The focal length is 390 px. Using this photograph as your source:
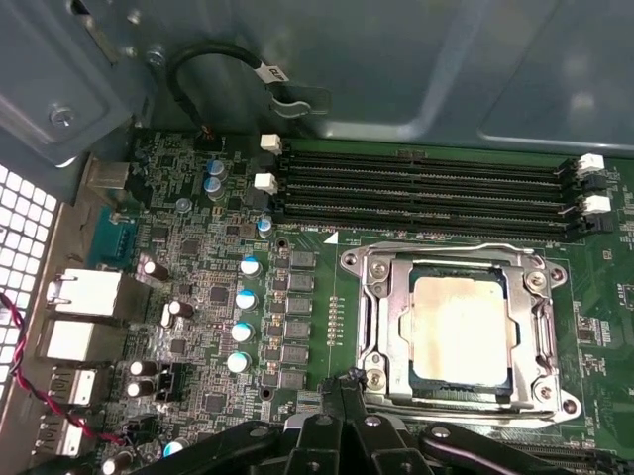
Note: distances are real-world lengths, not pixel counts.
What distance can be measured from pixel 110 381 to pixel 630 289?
0.235m

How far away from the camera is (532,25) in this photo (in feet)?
0.425

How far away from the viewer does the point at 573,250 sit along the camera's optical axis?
0.183m

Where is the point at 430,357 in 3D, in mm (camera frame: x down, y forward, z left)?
(48, 162, -48)

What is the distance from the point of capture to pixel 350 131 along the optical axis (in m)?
0.200

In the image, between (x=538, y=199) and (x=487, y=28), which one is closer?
(x=487, y=28)

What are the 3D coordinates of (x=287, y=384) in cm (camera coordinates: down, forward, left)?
(5.9, 16.3, 1.2)

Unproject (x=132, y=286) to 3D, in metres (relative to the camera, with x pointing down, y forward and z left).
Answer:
(0.018, 0.164, 0.077)

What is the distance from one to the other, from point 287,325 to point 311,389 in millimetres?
29

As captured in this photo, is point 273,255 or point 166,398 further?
point 273,255

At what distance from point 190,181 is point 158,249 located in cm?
3.8

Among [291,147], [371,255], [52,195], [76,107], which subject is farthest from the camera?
[291,147]

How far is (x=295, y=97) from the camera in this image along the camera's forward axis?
0.179m

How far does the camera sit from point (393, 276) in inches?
6.85

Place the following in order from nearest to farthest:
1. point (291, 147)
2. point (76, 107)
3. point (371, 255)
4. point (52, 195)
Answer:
point (76, 107)
point (52, 195)
point (371, 255)
point (291, 147)

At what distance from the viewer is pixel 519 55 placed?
14.2cm

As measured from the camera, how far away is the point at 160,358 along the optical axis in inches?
6.75

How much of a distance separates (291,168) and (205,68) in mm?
59

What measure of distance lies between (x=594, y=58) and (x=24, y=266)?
218mm

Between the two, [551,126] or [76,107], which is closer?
[76,107]

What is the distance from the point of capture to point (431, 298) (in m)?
0.170

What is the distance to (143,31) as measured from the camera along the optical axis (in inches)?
5.55

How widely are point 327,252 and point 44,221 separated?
4.52 inches
